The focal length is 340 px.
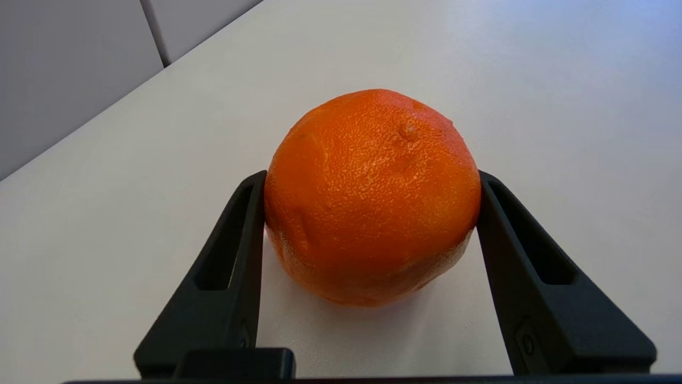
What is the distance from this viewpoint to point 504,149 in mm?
204

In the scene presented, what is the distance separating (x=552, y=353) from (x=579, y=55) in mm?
284

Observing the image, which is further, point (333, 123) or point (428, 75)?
point (428, 75)

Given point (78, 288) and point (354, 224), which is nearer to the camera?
point (354, 224)

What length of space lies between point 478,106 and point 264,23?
0.539ft

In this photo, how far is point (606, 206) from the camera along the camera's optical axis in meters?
0.188

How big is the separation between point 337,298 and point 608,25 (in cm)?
35.5

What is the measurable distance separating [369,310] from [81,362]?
0.108m

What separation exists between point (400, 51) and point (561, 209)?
150mm

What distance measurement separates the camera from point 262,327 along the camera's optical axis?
136 mm

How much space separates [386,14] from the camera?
27.4cm

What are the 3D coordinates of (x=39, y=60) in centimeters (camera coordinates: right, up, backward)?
(-13.4, 6.0, -14.9)

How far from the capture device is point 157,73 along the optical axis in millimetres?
209

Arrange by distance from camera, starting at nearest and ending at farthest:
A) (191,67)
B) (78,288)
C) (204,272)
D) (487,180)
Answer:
(204,272)
(487,180)
(78,288)
(191,67)

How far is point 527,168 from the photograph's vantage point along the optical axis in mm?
197

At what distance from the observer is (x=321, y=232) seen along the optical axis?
9.0 centimetres

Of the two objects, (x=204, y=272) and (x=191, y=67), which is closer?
(x=204, y=272)

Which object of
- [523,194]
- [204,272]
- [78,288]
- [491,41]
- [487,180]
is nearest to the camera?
[204,272]

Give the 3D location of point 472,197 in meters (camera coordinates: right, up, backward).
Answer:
(0.037, 0.000, -0.101)

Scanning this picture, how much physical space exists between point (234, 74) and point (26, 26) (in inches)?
3.84

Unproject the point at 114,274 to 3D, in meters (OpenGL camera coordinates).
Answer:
(-0.096, -0.032, -0.141)

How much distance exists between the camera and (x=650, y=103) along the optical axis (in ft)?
0.801

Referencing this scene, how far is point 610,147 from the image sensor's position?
0.215 m
